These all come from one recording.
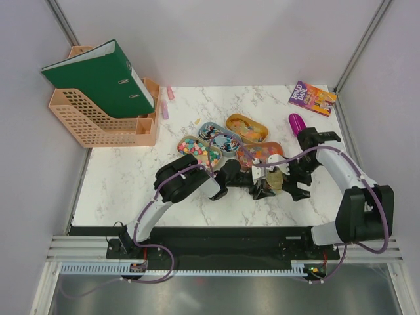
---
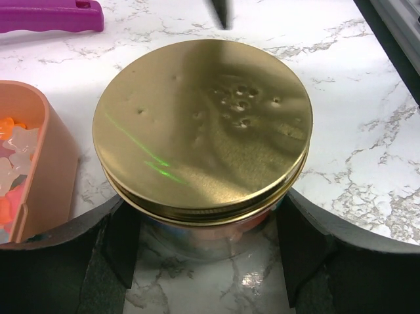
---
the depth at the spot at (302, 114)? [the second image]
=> Around 9.3 centimetres.
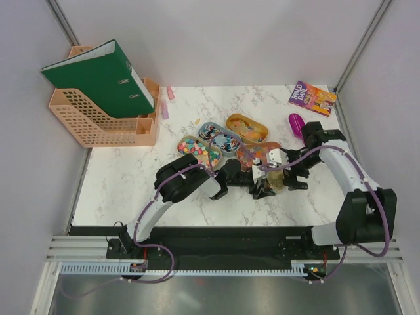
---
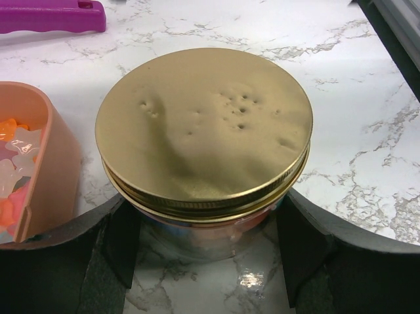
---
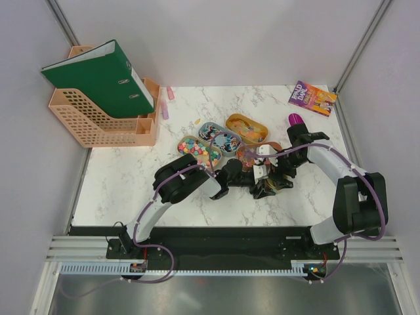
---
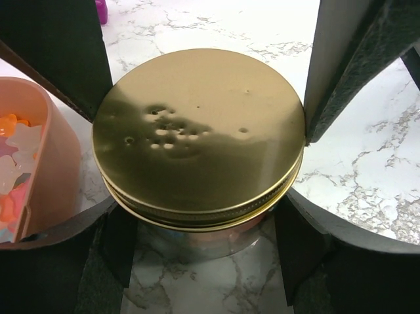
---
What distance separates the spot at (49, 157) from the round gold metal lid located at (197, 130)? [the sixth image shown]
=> 7.9 centimetres
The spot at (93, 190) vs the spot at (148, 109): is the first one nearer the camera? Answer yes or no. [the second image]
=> no
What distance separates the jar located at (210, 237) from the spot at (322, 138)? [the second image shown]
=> Around 11.6 centimetres, point to point.
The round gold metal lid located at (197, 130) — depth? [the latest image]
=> Close to 9.4 centimetres.
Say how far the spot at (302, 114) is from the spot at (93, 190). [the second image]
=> Estimated: 12.7 centimetres.
